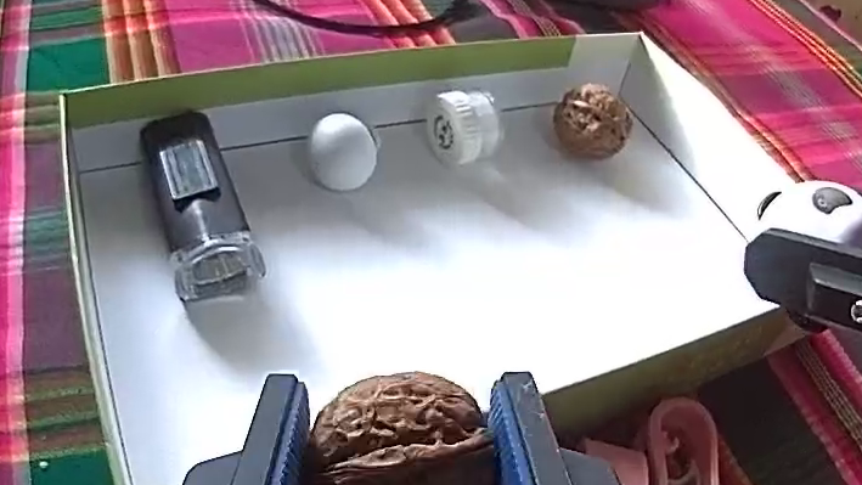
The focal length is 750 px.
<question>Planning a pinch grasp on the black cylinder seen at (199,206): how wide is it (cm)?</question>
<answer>Best guess: 2.4 centimetres.</answer>
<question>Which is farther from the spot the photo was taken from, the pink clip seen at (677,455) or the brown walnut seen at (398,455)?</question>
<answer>The pink clip.</answer>
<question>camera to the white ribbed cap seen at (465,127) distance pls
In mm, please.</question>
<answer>Looks like 260 millimetres.</answer>
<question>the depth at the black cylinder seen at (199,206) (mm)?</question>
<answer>Roughly 215 millimetres from the viewpoint.</answer>
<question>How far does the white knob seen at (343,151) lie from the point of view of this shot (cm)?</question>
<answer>About 24.7 centimetres.</answer>
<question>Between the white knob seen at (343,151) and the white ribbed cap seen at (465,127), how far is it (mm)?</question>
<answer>Estimated: 44 millimetres.</answer>
